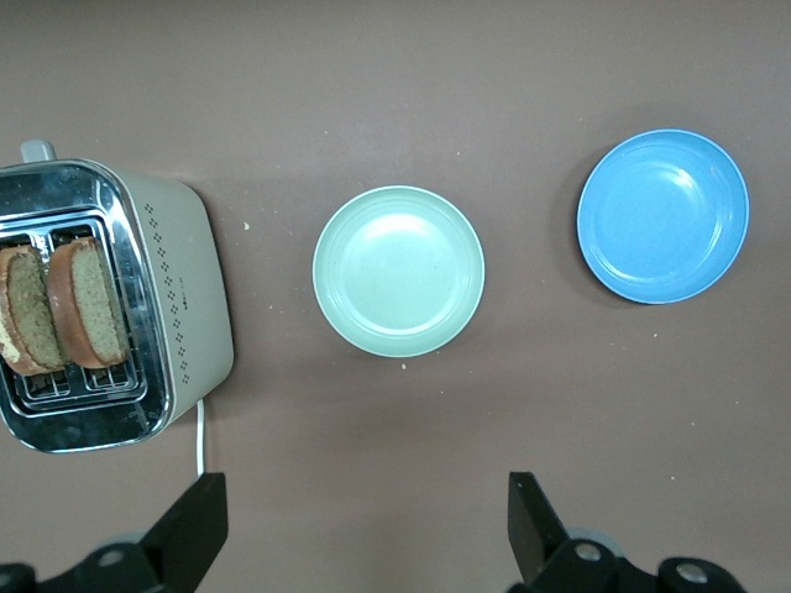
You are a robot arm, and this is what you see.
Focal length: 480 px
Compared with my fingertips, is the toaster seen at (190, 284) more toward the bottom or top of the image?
Top.
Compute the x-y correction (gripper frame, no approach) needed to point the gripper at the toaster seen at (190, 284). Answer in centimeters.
19.9 centimeters to the left and 5.2 centimeters up.
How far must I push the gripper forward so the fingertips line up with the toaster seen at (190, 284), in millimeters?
318 millimeters.
